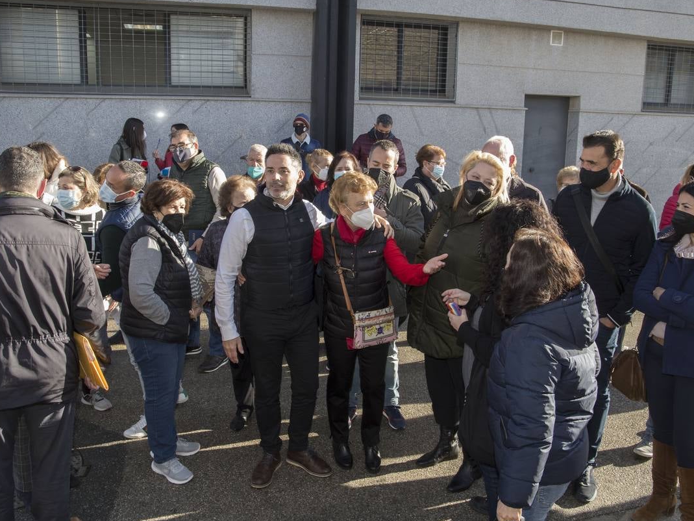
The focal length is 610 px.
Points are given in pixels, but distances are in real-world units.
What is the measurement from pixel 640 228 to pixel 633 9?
9.23 meters

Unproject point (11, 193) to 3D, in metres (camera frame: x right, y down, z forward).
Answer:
(-1.57, -0.31, 2.80)

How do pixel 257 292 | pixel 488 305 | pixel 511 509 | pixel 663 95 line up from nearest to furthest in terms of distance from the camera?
pixel 511 509
pixel 488 305
pixel 257 292
pixel 663 95

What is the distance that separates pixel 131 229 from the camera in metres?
3.59

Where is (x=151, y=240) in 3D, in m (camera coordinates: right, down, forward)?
(-1.14, -0.12, 3.53)

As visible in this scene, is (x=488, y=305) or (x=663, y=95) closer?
(x=488, y=305)

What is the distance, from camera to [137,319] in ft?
11.9

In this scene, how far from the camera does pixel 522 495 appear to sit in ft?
8.03

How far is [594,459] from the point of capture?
404cm

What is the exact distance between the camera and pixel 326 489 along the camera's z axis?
12.6 ft

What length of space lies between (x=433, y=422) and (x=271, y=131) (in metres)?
5.86

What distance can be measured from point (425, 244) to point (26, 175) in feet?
7.68

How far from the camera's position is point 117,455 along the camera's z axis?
4155mm

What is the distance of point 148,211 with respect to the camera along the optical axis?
3666mm

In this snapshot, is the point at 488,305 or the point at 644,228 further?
the point at 644,228

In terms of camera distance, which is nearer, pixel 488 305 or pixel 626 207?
pixel 488 305

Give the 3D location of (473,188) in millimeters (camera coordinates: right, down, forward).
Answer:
(753, -429, 3681)

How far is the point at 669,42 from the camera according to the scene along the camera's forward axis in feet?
39.1

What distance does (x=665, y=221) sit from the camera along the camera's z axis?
4.83 m

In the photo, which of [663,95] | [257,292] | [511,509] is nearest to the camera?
[511,509]

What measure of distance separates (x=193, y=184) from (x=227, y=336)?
10.2 ft

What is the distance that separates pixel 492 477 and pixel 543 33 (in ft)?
31.2

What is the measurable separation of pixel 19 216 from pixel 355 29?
7.30m
